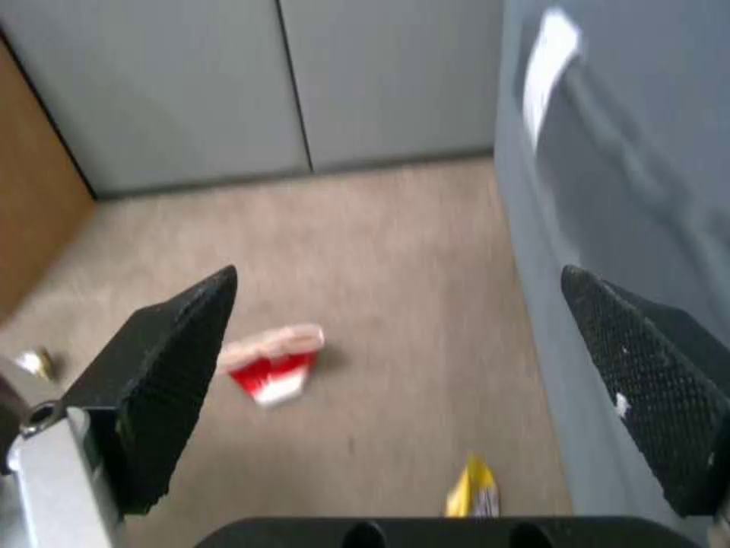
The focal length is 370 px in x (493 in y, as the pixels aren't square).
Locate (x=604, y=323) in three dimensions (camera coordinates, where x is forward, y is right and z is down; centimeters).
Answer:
(9.9, 6.5, 1.1)

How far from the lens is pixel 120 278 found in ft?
2.522

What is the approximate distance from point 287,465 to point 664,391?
0.472m

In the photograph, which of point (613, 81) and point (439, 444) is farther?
point (439, 444)

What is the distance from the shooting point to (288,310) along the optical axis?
2.141ft

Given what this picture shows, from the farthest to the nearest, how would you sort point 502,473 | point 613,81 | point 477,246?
point 477,246 > point 502,473 > point 613,81

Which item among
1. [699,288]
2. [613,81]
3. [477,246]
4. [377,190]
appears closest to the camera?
[699,288]

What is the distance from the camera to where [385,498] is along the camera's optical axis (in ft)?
1.460

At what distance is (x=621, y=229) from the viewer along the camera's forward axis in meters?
0.242

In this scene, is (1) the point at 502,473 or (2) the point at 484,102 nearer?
(1) the point at 502,473

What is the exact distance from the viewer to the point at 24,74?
2.577 ft

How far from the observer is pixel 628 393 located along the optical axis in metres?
0.090

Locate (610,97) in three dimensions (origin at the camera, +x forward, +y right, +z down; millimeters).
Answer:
(262, 176, -93)

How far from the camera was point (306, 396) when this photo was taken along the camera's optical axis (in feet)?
1.778

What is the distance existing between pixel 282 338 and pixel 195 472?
0.575 ft

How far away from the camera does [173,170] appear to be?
91.4 centimetres

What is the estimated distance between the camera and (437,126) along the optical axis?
2.678 feet

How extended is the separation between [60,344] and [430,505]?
0.702 m

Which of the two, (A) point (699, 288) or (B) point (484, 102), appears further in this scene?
(B) point (484, 102)

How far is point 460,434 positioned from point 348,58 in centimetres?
57.3

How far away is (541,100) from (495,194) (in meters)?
0.426

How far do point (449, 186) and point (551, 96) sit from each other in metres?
0.469

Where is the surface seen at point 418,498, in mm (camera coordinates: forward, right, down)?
(440, 64, 206)
